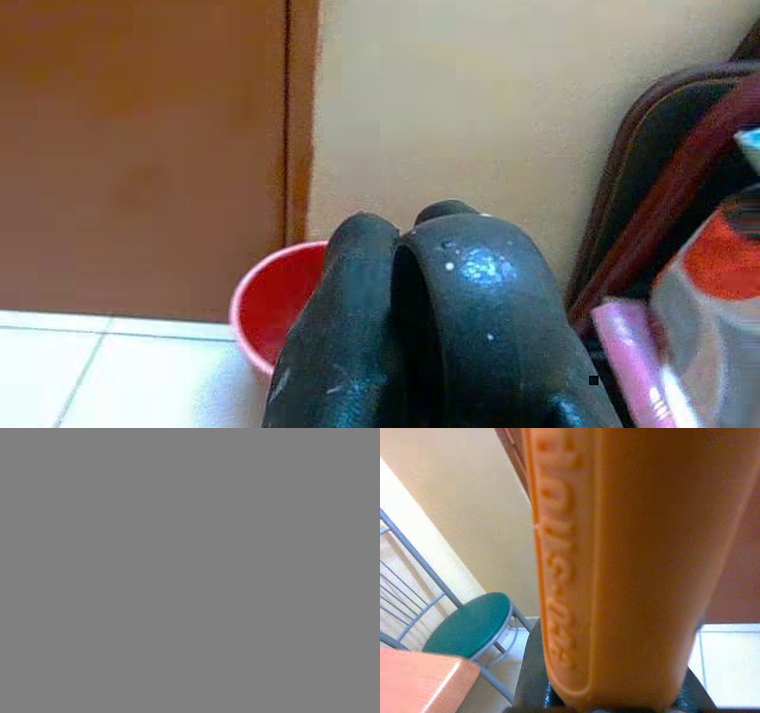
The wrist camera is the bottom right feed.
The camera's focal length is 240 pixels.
(1) Camera distance of the broom handle at pixel [617, 547], in centimetres? Round it. Tell me briefly.
Solution: Around 5 cm.
(2) How far does the camera sit from the spot at [574, 631], in centimetres? Round it. Tell me briefly.
Solution: Somewhere near 6 cm.
(3) The spot at [559, 625] vs the spot at [401, 534]: is the first one farther from the camera?
Solution: nope
(4) Quick check: how far is the broom handle at pixel [617, 547] from the spot at [653, 670], in centimetres? Round it. Tell me briefly.
Solution: My estimate is 3 cm.
(5) What's the camera depth reading for the spot at [653, 670], in centimetres? Round it. Tell me briefly.
Solution: Approximately 6 cm.
(6) What's the distance from my viewpoint to the spot at [585, 635], in centimetres? Round it. Tell me briefly.
Solution: It's roughly 6 cm from the lens.
